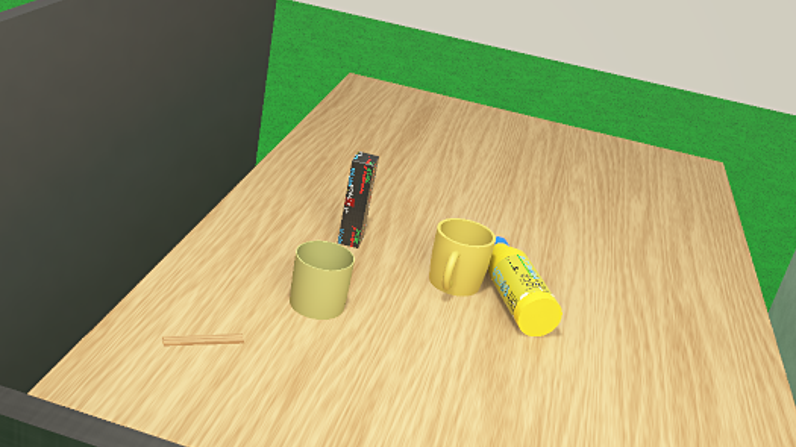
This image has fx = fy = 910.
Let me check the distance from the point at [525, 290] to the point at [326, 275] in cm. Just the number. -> 23.9
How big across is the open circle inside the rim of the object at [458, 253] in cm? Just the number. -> 6.5
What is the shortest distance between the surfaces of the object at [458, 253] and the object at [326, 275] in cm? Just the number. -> 11.6
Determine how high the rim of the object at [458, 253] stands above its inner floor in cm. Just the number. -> 6.7
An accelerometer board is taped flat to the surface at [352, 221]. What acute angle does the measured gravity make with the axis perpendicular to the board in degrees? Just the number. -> 90
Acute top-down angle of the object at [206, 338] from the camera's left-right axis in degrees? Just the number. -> 19
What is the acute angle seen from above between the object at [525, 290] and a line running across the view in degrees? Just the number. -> 78
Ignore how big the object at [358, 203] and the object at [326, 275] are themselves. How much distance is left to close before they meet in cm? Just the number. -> 12.0
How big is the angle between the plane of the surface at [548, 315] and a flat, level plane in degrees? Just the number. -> 90
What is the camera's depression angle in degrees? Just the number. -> 26
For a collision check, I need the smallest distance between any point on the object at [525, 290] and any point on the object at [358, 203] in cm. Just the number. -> 15.9
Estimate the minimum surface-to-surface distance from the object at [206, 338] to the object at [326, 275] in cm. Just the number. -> 8.2
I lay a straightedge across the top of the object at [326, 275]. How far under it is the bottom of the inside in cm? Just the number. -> 6.2
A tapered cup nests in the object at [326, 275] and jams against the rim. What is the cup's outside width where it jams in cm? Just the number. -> 6.4
